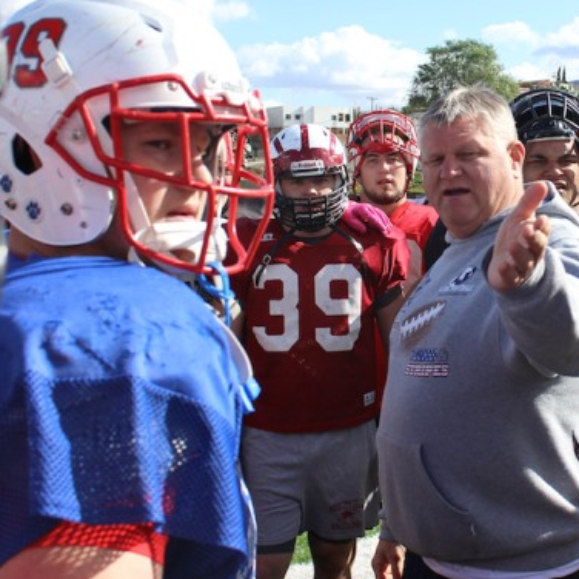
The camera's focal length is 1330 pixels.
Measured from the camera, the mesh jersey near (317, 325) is 3.42 metres away.
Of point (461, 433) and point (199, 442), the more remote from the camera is point (461, 433).
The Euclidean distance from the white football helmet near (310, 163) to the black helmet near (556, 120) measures 0.70 metres.
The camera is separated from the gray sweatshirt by 2.54 metres.
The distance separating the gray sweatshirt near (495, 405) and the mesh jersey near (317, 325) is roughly 0.98 metres.
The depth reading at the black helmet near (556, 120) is 3.32 metres.
